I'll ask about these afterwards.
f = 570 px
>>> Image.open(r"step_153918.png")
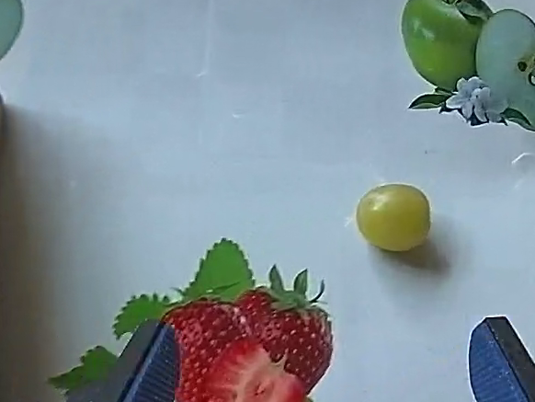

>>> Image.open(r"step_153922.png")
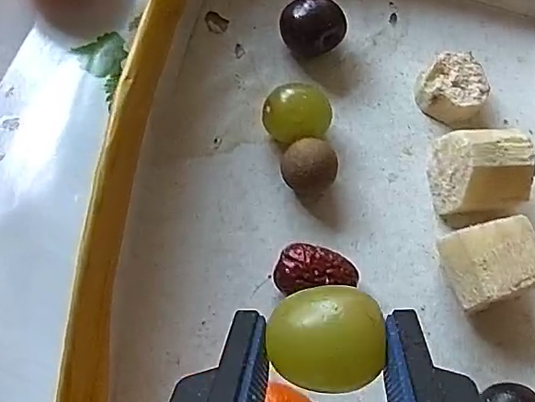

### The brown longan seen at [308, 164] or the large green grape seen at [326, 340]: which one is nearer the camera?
The large green grape

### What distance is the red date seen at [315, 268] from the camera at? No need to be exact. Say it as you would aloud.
Nineteen centimetres

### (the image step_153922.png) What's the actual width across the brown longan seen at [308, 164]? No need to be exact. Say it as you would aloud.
Two centimetres

